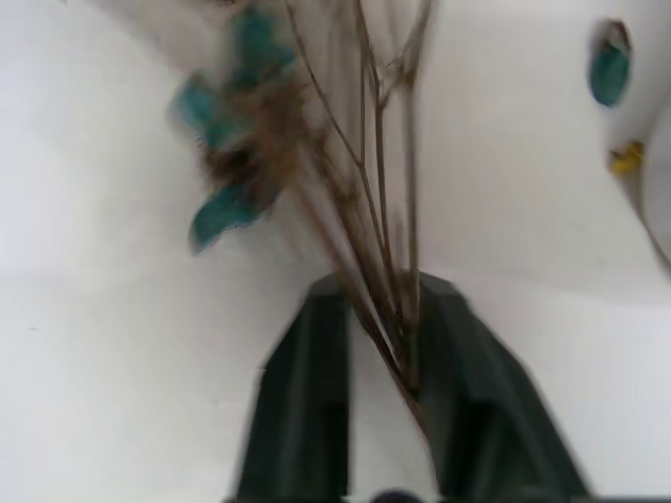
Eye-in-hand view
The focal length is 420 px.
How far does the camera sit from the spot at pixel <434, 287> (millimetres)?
82
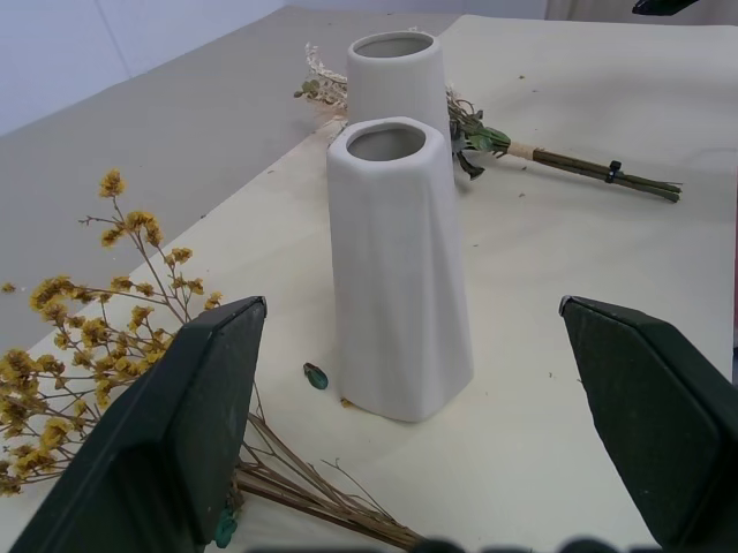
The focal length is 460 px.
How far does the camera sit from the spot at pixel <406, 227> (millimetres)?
168
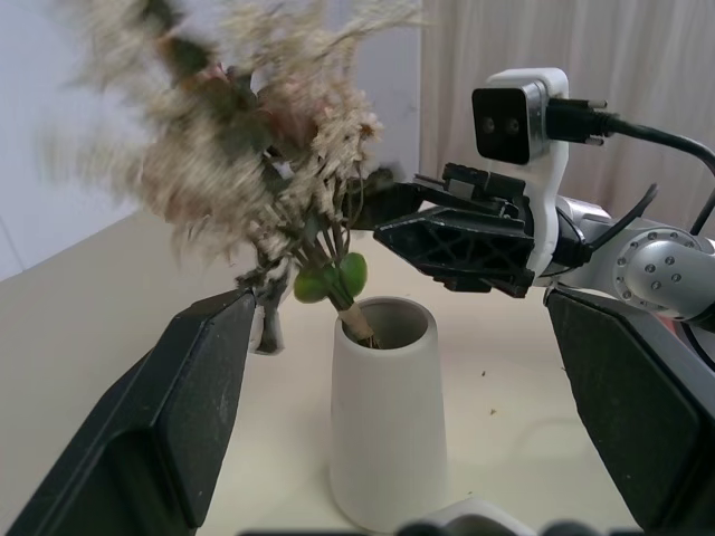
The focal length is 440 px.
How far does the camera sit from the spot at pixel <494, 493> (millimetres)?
295
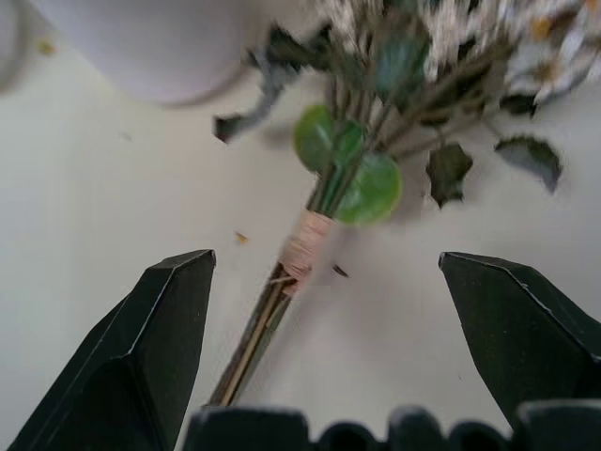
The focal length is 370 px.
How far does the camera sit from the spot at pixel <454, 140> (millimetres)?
164
